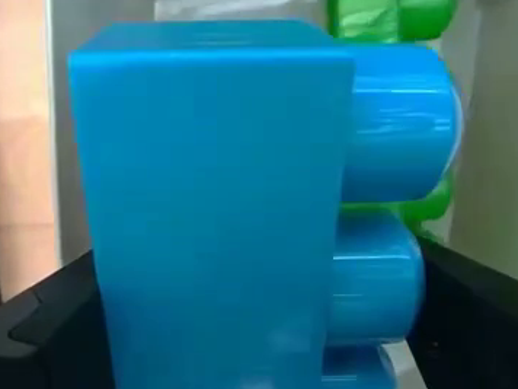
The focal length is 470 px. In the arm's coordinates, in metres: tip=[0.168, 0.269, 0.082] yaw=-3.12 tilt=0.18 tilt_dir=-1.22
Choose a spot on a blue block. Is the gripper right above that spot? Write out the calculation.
Blue block: at (211, 99)
Going straight down, the gripper lands at: (264, 258)
Offset right in the image ~ -0.009 m
Offset up in the image ~ 0.037 m
Image right, in the arm's axes = (cos(yaw), sin(yaw)) = (cos(-3.12), sin(-3.12)) = (-1.000, -0.022)
Image up, in the arm's axes = (-sin(yaw), cos(yaw)) = (0.022, -1.000)
Move = offset right * image right + offset up * image up = -0.009 * (-1.000, -0.022) + 0.037 * (0.022, -1.000) = (0.010, -0.037) m
Target = tip + move = (0.168, 0.269) + (0.010, -0.037) = (0.178, 0.232) m
Distance to move = sqrt(0.010**2 + (-0.037)**2) = 0.038 m
Lined up (within 0.02 m)? 0.038 >= 0.02, so no
